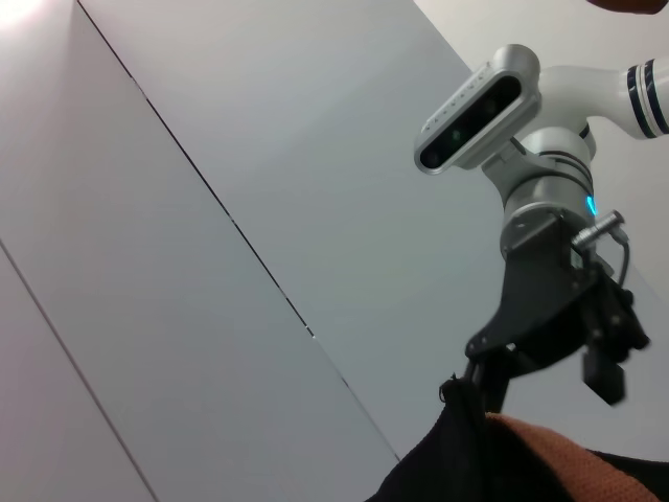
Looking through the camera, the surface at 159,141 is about 87.0 cm away.
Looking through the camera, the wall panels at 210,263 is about 78.7 cm away.
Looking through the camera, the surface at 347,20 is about 87.0 cm away.
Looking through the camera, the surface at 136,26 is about 93.5 cm away.
